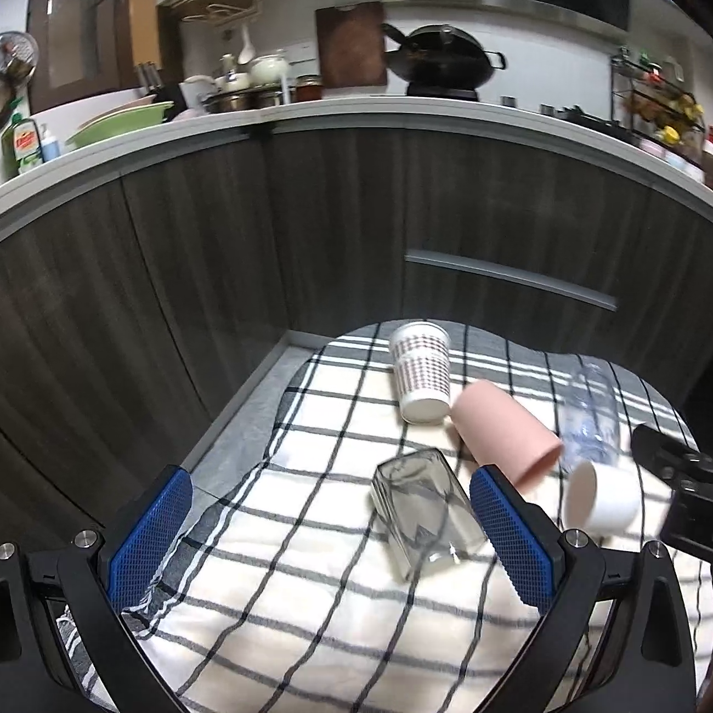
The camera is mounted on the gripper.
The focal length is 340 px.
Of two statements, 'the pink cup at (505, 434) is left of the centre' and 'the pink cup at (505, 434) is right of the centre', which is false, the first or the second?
the first
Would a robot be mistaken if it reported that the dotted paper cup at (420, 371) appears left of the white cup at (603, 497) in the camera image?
no
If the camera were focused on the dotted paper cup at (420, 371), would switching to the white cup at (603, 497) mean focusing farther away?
no
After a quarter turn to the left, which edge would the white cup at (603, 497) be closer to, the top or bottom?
top
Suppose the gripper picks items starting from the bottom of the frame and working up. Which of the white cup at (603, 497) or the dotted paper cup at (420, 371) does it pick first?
the white cup
